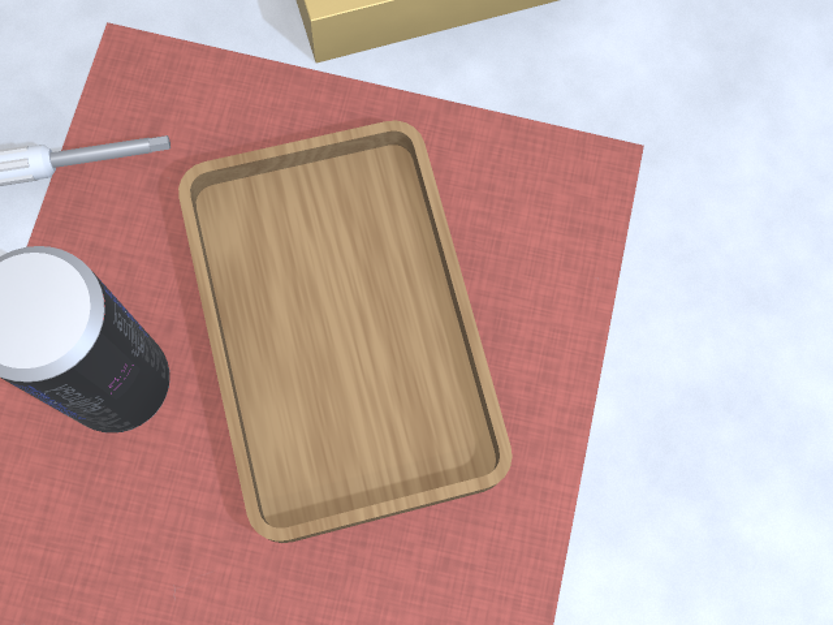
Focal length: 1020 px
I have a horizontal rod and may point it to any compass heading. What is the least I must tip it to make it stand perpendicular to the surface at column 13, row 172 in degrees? 39
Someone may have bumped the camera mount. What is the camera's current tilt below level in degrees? 74
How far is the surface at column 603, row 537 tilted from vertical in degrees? 90
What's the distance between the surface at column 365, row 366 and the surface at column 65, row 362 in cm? 17.1
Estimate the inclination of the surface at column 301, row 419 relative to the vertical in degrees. 90
